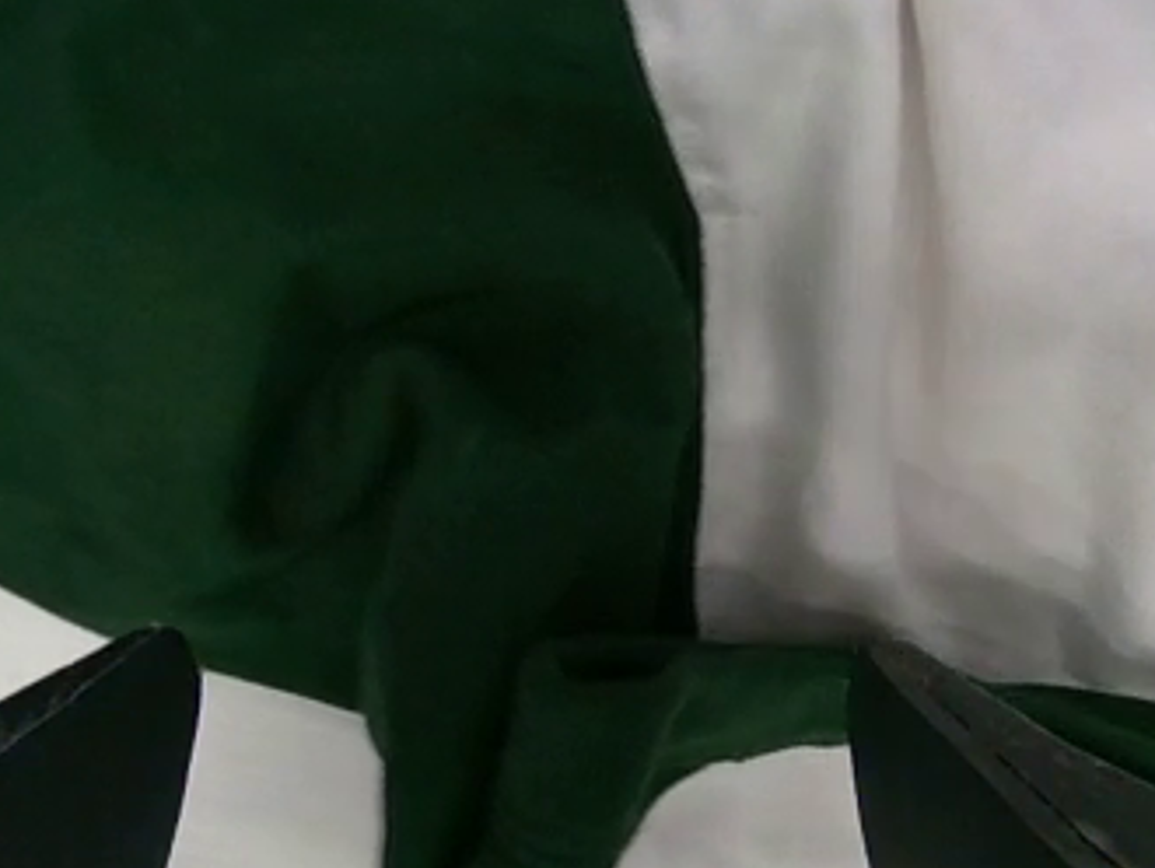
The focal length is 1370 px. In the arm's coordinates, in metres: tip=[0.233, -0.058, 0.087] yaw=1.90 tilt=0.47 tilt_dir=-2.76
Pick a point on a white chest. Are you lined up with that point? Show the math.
White chest: pixel (1104, 173)
Spot straight below the gripper: (528, 533)
Error right in the image ≈ 0.073 m
Error up in the image ≈ 0.045 m
Image right, in the arm's axes = (cos(yaw), sin(yaw)) = (cos(1.90), sin(1.90)) = (-0.323, 0.946)
Image up, in the arm's axes = (-sin(yaw), cos(yaw)) = (-0.946, -0.323)
Move = error right × image right + error up × image up = 0.073 × (-0.323, 0.946) + 0.045 × (-0.946, -0.323) = (-0.066, 0.055) m
Goal = tip + move = (0.233, -0.058) + (-0.066, 0.055) = (0.167, -0.003) m
Length of the move = √((-0.066)² + 0.055²) = 0.086 m
Lined up (within 0.02 m)? 0.086 ≥ 0.02, so no
